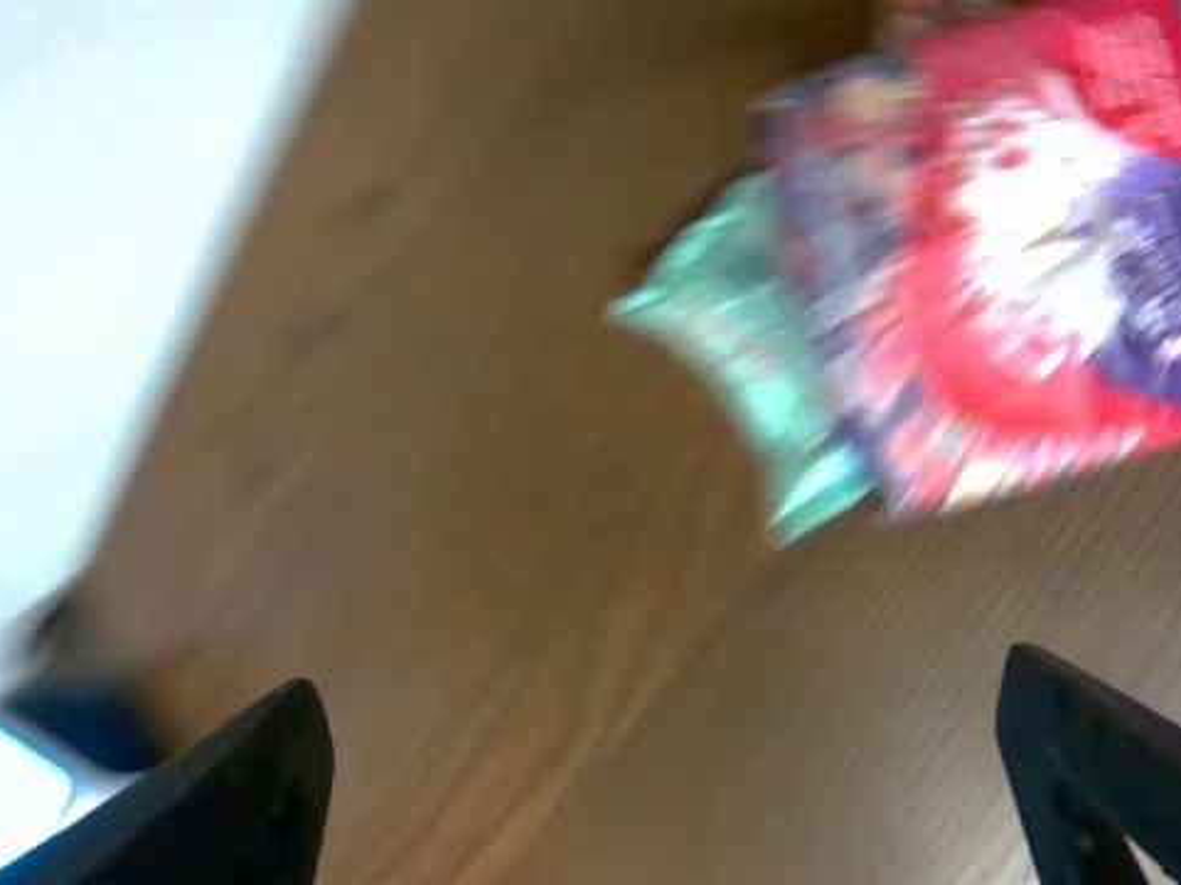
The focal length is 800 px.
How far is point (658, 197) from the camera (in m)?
0.326
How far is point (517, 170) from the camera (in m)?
0.353
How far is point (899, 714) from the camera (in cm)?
29.8
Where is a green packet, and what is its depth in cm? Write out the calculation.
Pixel: (759, 369)
Edge pixels: (678, 233), (867, 494)
Apparent span = sqrt((867 - 678)^2 + (494 - 233)^2) = 322 px
Real span: about 12.0 cm
Distance = focal length * real span / apparent span = 800 * 12.0 / 322 = 29.8 cm
